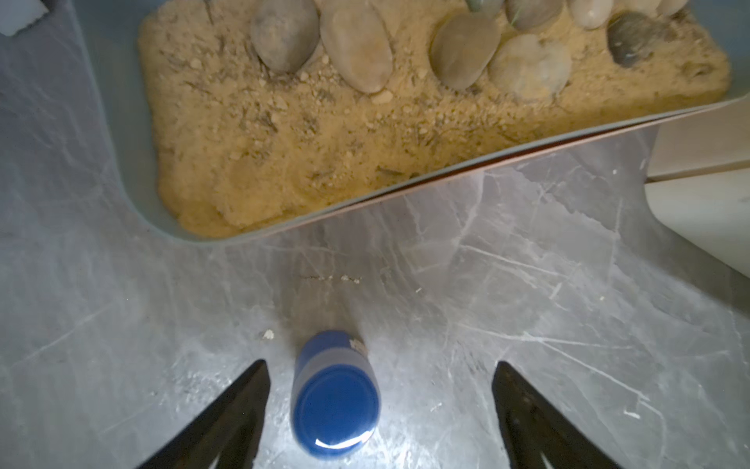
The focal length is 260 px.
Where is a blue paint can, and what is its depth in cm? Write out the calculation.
Location: (334, 406)
Opposite edges: (291, 394), (379, 394)
Apparent size = 379 - 291 = 88 px
Real size ≈ 3.2 cm
Depth = focal length · real size / apparent size = 260 · 3.2 / 88 = 9.5 cm
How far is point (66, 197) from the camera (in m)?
0.108
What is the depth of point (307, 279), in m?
0.126
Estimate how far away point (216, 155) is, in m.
0.087
